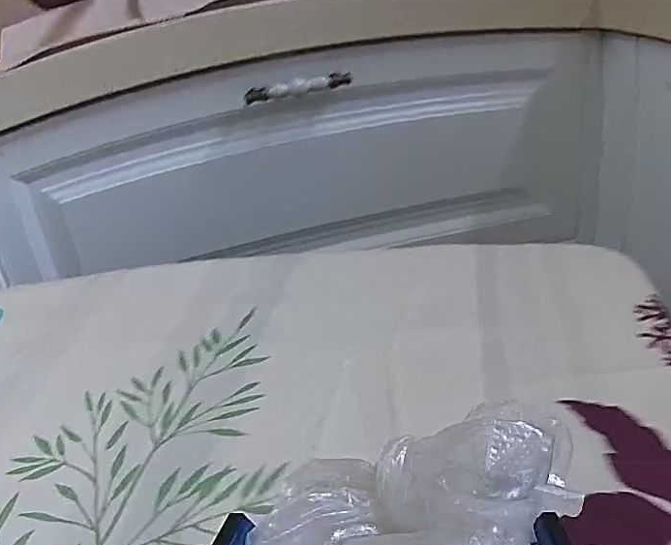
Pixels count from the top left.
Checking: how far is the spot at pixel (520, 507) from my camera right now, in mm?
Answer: Its depth is about 99 mm.
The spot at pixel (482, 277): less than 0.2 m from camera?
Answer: Nope.
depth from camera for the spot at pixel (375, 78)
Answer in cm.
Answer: Close to 67.9 cm.
